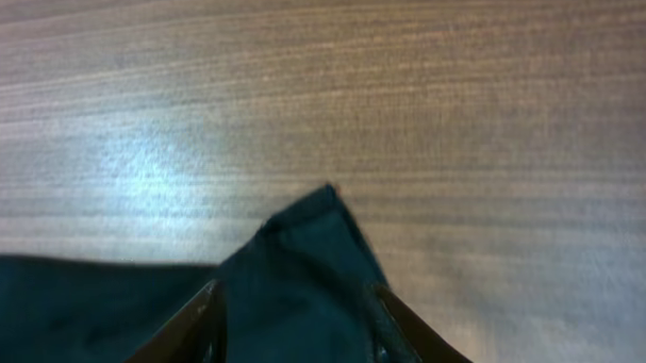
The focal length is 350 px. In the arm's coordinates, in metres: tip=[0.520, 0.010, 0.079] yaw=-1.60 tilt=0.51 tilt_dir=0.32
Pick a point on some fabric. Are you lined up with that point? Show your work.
Fabric: pixel (55, 310)
Going straight down, the gripper lands at: (333, 246)
Error right in the image ≈ -0.176 m
Error up in the image ≈ -0.047 m
Image right, in the arm's axes = (cos(yaw), sin(yaw)) = (cos(-1.60), sin(-1.60)) = (-0.029, -1.000)
Image up, in the arm's axes = (-sin(yaw), cos(yaw)) = (1.000, -0.029)
Move = error right × image right + error up × image up = -0.176 × (-0.029, -1.000) + (-0.047) × (1.000, -0.029) = (-0.042, 0.177) m
Goal = tip + move = (0.520, 0.010) + (-0.042, 0.177) = (0.478, 0.187) m
Distance to move = √((-0.042)² + 0.177²) = 0.182 m
Lined up (within 0.02 m)? 0.182 ≥ 0.02, so no
